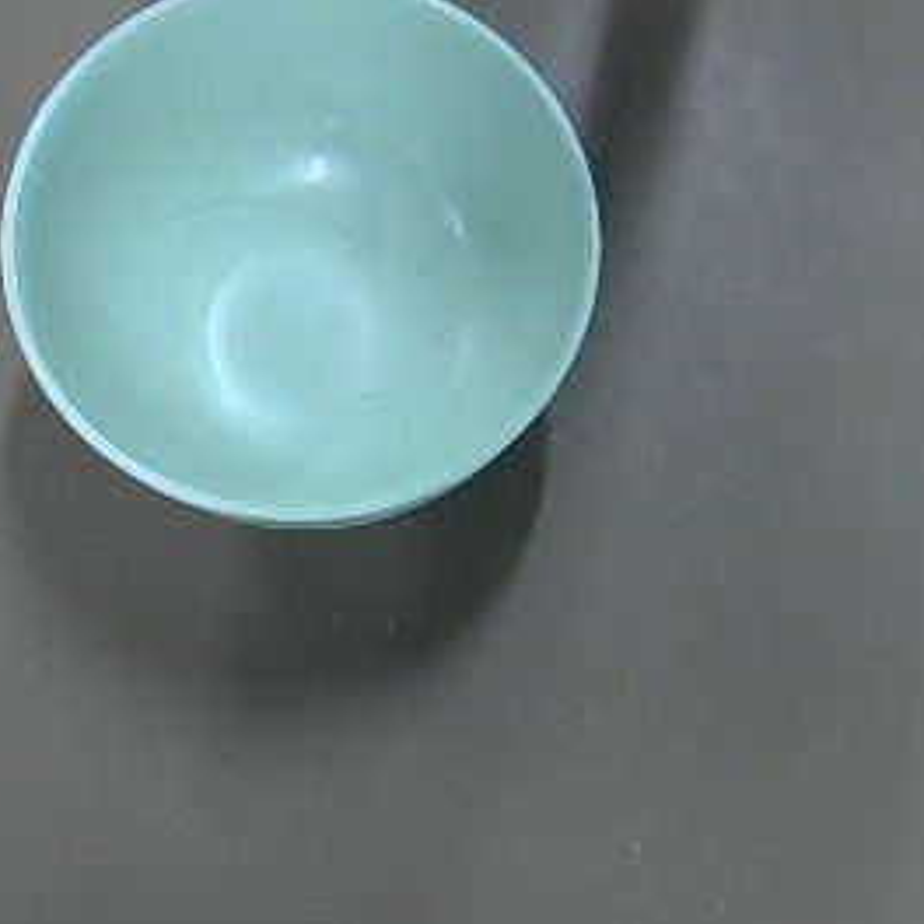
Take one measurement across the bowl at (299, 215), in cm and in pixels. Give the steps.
Real size ≈ 13.3 cm
Edges: (98, 447), (502, 43)
Size in pixels = √((502 − 98)² + (447 − 43)²) = 571 px
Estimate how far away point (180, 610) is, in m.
0.403
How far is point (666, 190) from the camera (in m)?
0.431
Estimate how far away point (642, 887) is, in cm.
39.1
